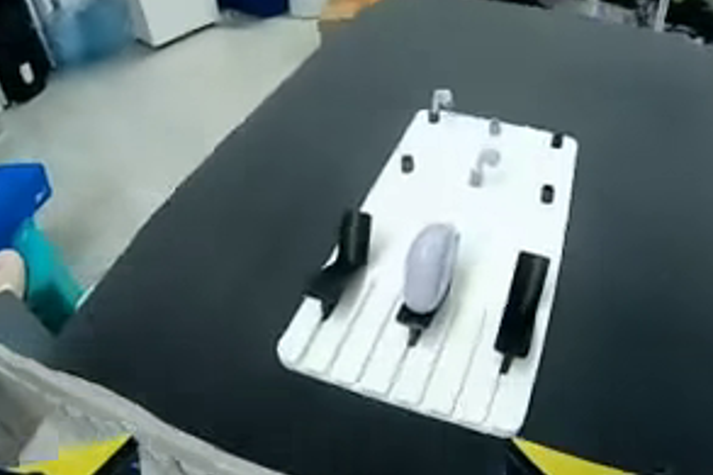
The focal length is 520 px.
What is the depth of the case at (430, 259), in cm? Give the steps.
True span ≈ 5.9 cm
Opposite edges: (420, 320), (437, 221)
Span in pixels = √((437 - 420)² + (320 - 221)²) = 100 px
Depth = focal length × true span / span in pixels = 520 × 5.9 / 100 = 30.7 cm
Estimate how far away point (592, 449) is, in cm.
25.4
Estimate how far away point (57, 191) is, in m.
1.89
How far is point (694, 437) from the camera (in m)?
0.24
